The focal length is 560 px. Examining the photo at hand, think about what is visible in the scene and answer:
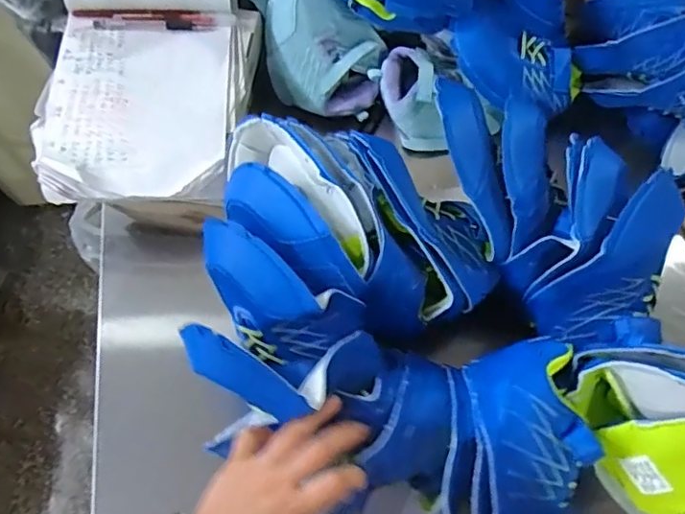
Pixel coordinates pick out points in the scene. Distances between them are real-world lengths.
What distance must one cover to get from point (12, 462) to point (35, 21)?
995 mm

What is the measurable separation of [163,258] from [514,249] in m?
0.441

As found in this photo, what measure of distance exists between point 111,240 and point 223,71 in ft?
0.770

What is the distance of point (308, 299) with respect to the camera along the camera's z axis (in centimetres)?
43.9

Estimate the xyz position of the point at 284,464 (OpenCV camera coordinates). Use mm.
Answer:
(-43, 154, 417)

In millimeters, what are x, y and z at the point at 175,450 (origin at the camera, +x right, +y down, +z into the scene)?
(-199, 230, 667)

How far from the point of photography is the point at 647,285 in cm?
50.5

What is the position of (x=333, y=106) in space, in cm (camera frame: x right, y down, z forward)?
(-1.2, -18.6, 69.6)

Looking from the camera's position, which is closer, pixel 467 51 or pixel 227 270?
pixel 227 270

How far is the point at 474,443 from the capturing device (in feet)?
1.419

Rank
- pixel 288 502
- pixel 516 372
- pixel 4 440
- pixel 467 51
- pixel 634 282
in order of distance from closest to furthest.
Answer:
pixel 288 502, pixel 516 372, pixel 634 282, pixel 467 51, pixel 4 440

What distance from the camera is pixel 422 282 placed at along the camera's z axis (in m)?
0.502

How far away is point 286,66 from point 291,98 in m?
0.040

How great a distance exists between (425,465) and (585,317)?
0.197 meters

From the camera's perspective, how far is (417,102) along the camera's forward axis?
2.185 feet

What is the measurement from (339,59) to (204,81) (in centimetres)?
17.4

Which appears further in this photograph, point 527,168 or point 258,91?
point 258,91

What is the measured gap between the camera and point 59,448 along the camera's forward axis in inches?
49.95

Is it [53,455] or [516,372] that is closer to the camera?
[516,372]

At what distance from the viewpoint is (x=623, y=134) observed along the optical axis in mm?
750

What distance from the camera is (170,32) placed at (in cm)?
63.4

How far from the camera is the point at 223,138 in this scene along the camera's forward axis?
0.591m

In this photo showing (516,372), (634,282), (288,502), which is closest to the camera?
(288,502)
